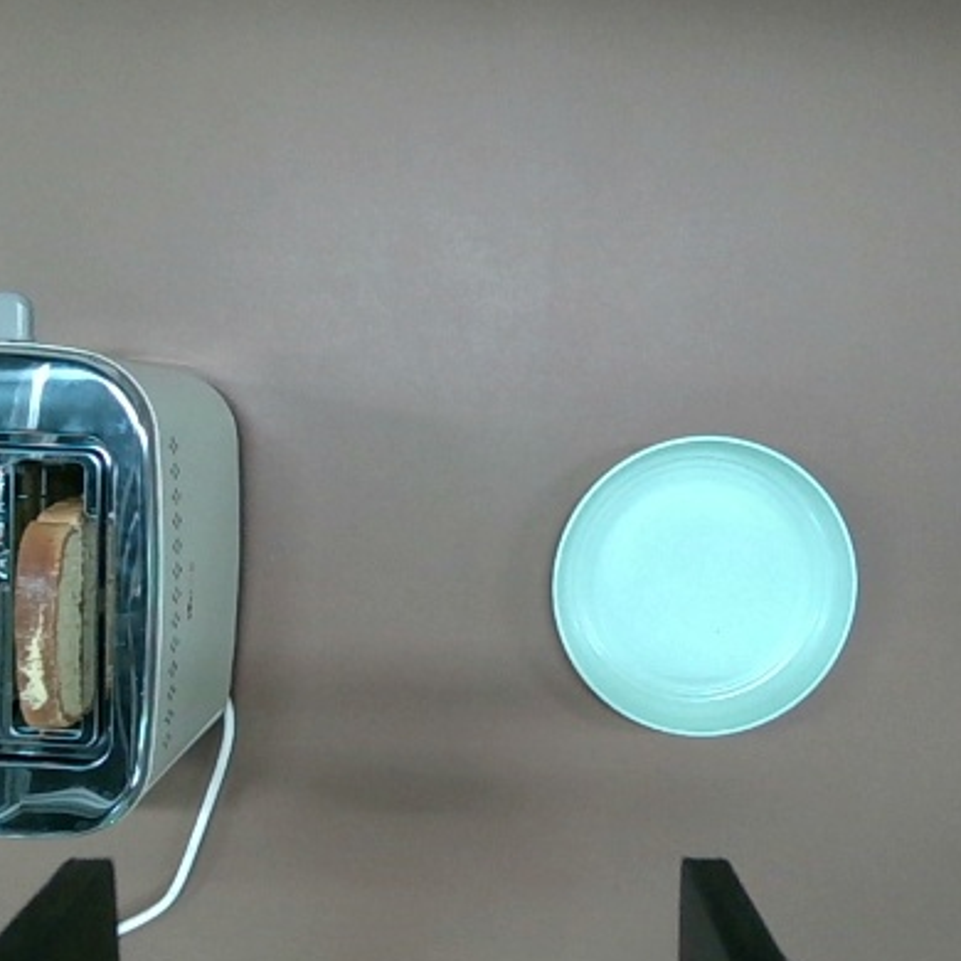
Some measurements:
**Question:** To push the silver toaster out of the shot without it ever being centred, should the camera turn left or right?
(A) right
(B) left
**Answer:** A

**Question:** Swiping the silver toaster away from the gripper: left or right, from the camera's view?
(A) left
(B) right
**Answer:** A

